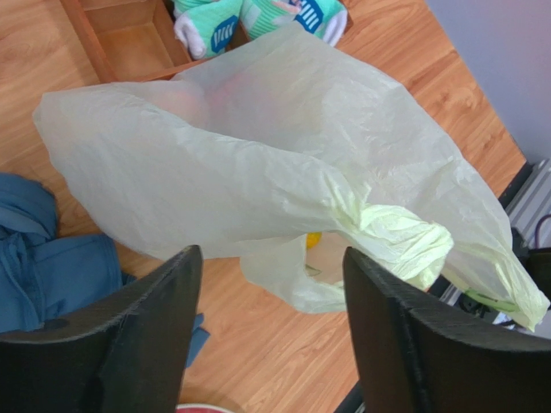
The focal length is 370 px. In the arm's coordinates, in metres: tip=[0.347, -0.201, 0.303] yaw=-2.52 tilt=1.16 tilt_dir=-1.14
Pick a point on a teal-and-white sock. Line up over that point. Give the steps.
Teal-and-white sock: at (206, 23)
Where the gripper would land: (170, 285)
Error right in the picture ≈ 0.004 m
Error up in the picture ≈ 0.272 m
Picture right, in the arm's axes = (cos(yaw), sin(yaw)) = (cos(-2.52), sin(-2.52)) = (-0.813, -0.582)
Picture up, in the arm's axes = (-sin(yaw), cos(yaw)) = (0.582, -0.813)
Move = error right × picture right + error up × picture up = 0.004 × (-0.813, -0.582) + 0.272 × (0.582, -0.813) = (0.155, -0.223) m
Target = tip + move = (0.347, -0.201) + (0.155, -0.223) = (0.502, -0.424) m
Length of the move = √(0.155² + (-0.223)²) = 0.272 m
Lined up already (within 0.02 m)? 0.272 ≥ 0.02, so no
